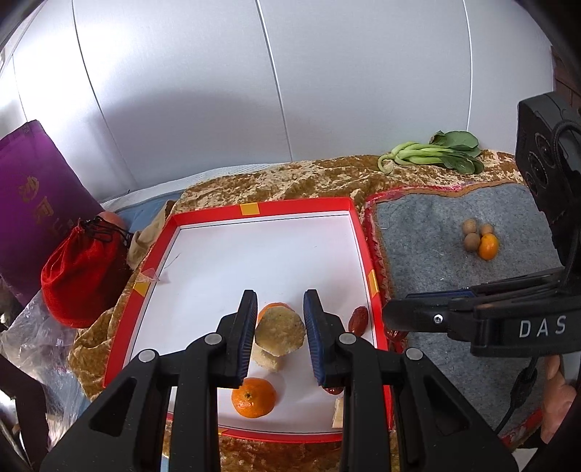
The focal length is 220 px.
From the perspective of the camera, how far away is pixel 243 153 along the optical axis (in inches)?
16.10

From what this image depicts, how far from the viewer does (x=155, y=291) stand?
0.245 metres

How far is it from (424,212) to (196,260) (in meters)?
0.308

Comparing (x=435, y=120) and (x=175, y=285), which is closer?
(x=175, y=285)

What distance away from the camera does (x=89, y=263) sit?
0.207 meters

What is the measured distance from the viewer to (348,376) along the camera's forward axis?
6.3 cm

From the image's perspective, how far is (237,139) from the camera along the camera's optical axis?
0.389 metres

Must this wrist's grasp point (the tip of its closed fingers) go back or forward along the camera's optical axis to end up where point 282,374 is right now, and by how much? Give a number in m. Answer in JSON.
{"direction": "forward", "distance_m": 0.033}

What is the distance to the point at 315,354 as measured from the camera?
0.078m

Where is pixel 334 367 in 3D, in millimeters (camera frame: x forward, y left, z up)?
(67, -19, -46)

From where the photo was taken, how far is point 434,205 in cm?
25.8

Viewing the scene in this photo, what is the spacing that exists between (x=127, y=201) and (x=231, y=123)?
0.309 meters

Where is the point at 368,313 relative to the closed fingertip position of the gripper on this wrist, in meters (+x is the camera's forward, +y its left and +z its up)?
(0.059, -0.084, -0.036)

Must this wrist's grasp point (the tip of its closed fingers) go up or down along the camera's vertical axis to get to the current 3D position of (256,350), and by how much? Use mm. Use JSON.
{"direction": "down", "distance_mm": 52}

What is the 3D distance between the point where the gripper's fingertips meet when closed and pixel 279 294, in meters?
0.094

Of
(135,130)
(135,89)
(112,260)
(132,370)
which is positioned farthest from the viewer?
(135,130)

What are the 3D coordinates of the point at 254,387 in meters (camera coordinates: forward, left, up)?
(0.134, 0.018, -0.108)

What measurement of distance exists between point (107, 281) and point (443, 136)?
599 millimetres

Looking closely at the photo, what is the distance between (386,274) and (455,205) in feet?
0.553

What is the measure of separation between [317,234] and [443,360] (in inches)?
7.90

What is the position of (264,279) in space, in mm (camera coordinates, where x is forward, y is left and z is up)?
(238, 16, -45)

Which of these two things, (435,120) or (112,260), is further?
(435,120)

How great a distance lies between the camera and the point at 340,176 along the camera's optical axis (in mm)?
347

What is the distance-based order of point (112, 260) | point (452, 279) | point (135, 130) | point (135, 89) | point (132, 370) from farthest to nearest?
point (135, 130) → point (135, 89) → point (112, 260) → point (452, 279) → point (132, 370)

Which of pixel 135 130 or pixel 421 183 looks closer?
pixel 421 183

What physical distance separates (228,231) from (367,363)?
26.3cm

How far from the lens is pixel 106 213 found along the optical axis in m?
0.338
